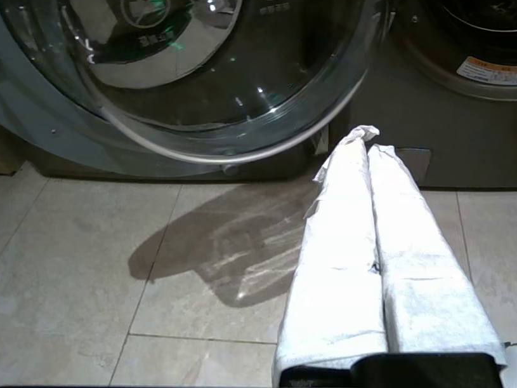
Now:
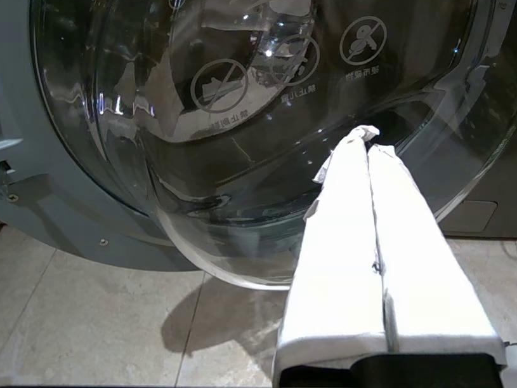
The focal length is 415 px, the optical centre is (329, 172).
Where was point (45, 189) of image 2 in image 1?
[1, 74]
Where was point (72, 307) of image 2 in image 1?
[50, 242]
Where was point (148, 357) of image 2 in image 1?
[115, 283]
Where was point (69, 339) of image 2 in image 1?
[46, 268]
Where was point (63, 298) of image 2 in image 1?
[43, 235]
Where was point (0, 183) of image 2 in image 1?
out of view
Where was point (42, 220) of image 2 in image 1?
[0, 103]
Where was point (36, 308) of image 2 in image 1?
[18, 243]
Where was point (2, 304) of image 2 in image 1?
out of view
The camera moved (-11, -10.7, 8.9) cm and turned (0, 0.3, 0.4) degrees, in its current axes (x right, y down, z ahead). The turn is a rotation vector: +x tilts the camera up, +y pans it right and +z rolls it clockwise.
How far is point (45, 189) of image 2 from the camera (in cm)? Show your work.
Same point in image 1: (1, 74)
Lens distortion: small
Corrected for the turn = (1, 74) rotated by (0, -0.3, -0.4) degrees = (-3, 76)
Parallax in y = 76 − 189 = -113 px
Pixels from centre = 76 − 172 = -96 px
Depth = (focal length × move down − pixels from centre × move ahead) / parallax = (415 × (-10.7) − (-96) × 8.9) / (-113) = (-4440.5 − (-854.4)) / (-113) = -3586.1 / (-113) = 31.7 cm
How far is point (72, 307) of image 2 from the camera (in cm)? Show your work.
Same point in image 1: (50, 242)
Lens distortion: small
Corrected for the turn = (50, 242) rotated by (0, -0.3, -0.4) degrees = (47, 244)
Parallax in y = 244 − 307 = -63 px
Pixels from centre = 244 − 172 = 72 px
Depth = (focal length × move down − pixels from centre × move ahead) / parallax = (415 × (-10.7) − 72 × 8.9) / (-63) = (-4440.5 − 640.8) / (-63) = -5081.3 / (-63) = 80.7 cm
